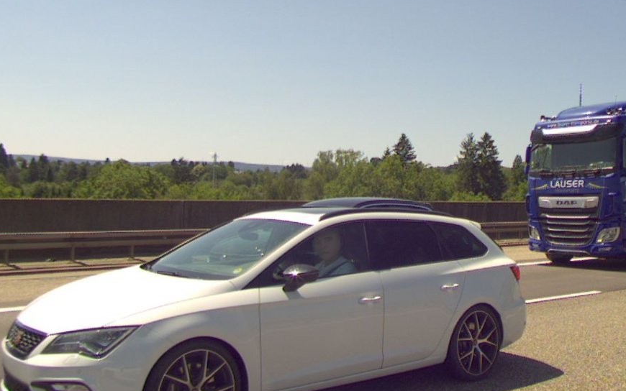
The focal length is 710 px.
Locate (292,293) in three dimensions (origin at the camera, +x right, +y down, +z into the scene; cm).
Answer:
(-13, 64, 484)

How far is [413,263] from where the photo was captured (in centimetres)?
556

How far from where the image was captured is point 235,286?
4.70m

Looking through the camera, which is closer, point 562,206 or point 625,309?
point 625,309

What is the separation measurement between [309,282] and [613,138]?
14.3 meters

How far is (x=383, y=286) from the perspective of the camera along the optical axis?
5.35m

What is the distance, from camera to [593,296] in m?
11.0

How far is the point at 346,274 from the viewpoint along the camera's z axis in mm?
5188

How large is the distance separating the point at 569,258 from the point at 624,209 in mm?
2647

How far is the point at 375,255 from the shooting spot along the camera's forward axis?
17.8 feet

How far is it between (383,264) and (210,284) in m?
1.45

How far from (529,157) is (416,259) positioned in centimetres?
1272

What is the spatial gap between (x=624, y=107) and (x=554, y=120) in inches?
62.6

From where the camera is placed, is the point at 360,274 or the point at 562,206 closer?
the point at 360,274

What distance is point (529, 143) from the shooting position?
17.3 meters

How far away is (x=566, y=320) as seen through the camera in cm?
890

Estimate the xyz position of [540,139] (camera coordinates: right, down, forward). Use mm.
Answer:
(5454, -1306, 16875)

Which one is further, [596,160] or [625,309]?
[596,160]

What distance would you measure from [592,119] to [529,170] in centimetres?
209

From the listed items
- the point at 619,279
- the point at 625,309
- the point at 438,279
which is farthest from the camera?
the point at 619,279

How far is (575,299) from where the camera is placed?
35.2 ft

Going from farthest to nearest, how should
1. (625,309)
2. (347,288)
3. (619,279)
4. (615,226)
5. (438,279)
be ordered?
1. (615,226)
2. (619,279)
3. (625,309)
4. (438,279)
5. (347,288)

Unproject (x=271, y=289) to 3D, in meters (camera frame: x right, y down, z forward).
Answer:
(-0.27, 0.60, 4.79)
